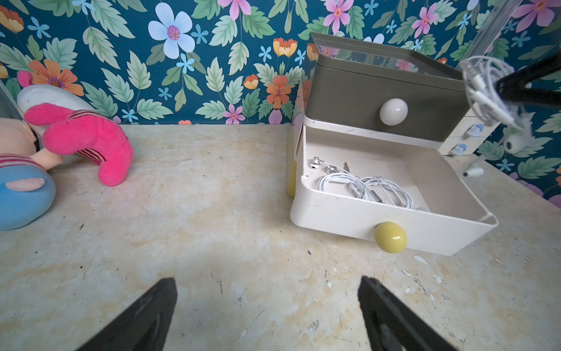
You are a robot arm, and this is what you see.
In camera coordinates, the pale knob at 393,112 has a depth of 0.227 meters.
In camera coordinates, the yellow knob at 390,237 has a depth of 0.190 meters.
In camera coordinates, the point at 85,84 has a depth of 0.429 meters.
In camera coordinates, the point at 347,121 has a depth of 0.258 meters.
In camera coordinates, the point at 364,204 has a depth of 0.193 meters.
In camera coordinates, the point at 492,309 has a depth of 0.266 meters.
